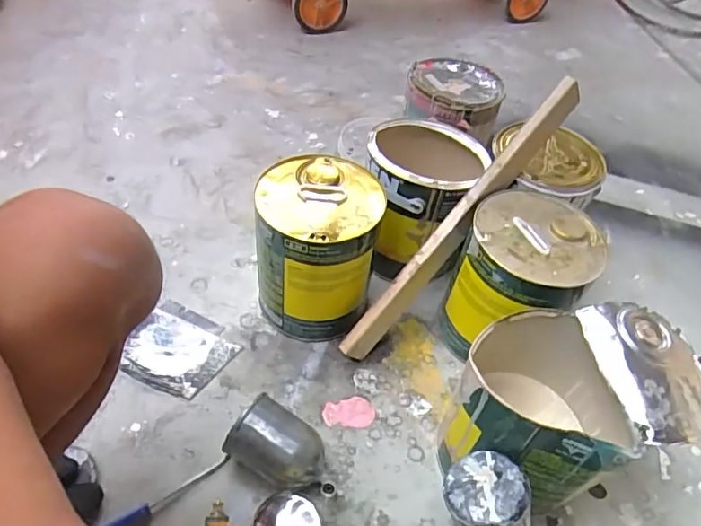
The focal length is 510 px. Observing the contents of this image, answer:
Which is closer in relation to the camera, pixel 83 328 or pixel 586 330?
pixel 83 328

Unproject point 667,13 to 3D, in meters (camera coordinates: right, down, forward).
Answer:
(1.087, -0.854, 1.760)

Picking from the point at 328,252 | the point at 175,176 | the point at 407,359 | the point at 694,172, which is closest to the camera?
the point at 328,252

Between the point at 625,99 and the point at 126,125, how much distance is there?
1197 millimetres

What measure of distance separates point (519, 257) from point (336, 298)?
235 mm

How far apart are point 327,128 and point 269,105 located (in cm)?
14.7

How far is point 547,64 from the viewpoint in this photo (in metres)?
1.387

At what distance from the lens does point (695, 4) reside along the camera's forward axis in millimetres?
1784

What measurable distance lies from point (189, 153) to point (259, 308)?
0.428 m

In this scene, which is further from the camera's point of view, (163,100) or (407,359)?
(163,100)

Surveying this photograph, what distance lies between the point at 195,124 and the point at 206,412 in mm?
665

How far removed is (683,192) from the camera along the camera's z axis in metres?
1.060

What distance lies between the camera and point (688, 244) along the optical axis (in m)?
0.954

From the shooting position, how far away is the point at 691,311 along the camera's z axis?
83.9 centimetres

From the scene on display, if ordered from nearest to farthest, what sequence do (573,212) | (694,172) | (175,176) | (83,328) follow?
1. (83,328)
2. (573,212)
3. (175,176)
4. (694,172)

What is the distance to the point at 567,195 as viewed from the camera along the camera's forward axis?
0.698 metres

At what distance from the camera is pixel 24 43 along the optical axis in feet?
4.196

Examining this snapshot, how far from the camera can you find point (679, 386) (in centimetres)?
50.4

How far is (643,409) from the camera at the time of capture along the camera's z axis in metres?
0.483

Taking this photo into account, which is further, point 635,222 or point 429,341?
point 635,222

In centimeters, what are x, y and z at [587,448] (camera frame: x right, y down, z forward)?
(21.8, 17.1, 47.3)

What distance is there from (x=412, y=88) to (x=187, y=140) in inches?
18.97

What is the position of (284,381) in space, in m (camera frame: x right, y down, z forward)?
(-0.090, 0.162, 0.697)
